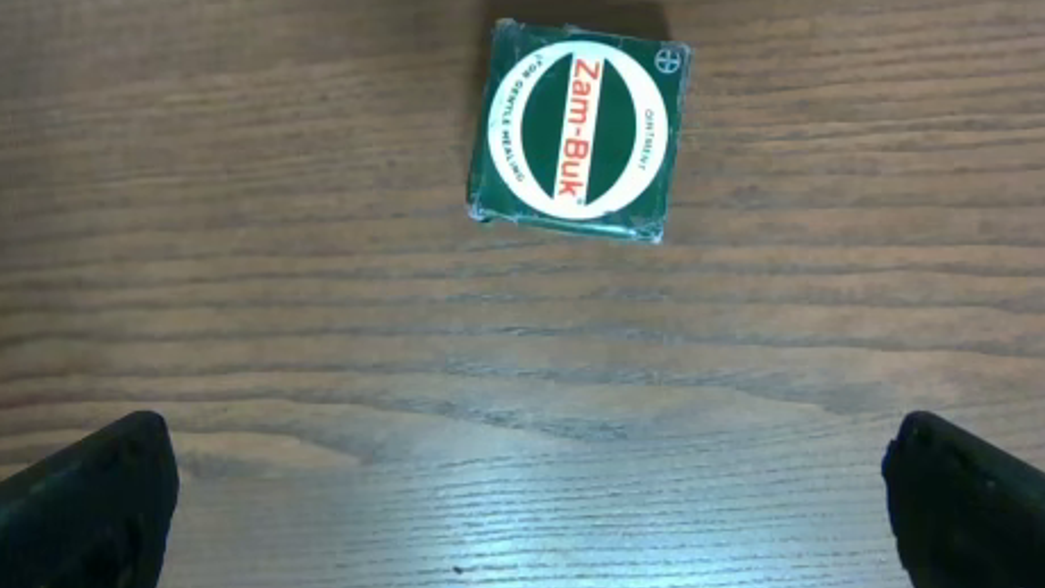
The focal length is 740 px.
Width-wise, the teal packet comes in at 0.061 metres.
